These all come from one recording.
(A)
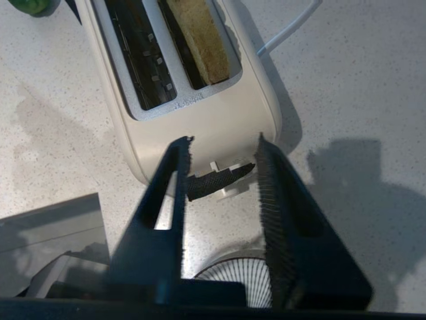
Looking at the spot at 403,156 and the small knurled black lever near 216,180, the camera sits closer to the small knurled black lever near 216,180.
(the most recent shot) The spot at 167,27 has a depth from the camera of two hundred thirty-five millimetres.
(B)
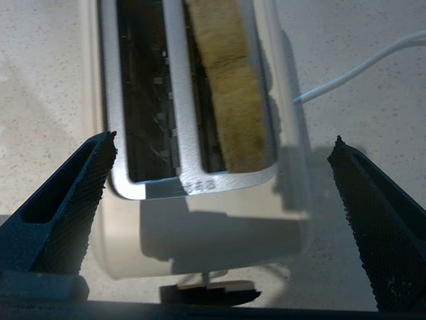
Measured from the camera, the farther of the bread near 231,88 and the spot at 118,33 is the spot at 118,33.
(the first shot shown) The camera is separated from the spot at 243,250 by three hundred fifty-one millimetres.
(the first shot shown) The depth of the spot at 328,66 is three hundred eighty-seven millimetres.
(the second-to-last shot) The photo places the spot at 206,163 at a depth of two hundred twenty-four millimetres.
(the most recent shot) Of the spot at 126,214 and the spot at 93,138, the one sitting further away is the spot at 126,214.
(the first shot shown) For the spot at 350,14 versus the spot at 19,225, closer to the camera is the spot at 350,14.
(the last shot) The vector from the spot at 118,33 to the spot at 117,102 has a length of forty-five millimetres.
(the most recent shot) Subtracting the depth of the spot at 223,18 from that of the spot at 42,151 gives two hundred twenty-two millimetres.
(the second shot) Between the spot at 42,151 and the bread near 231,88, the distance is three hundred seven millimetres.
